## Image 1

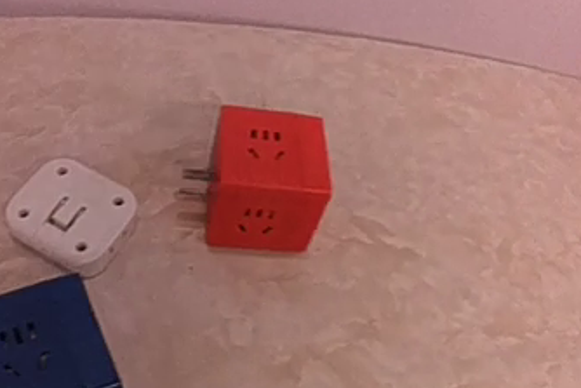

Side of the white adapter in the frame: left.
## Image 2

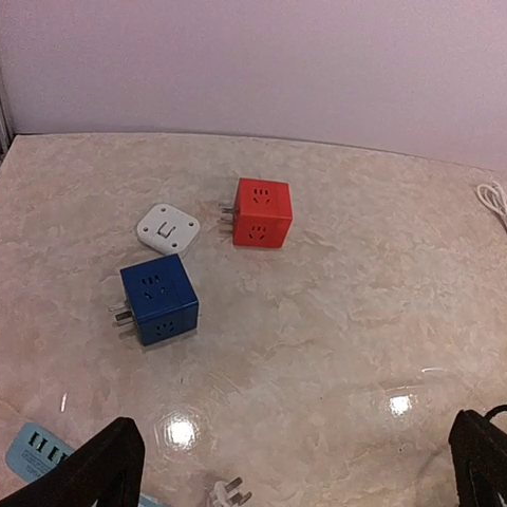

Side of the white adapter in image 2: left.
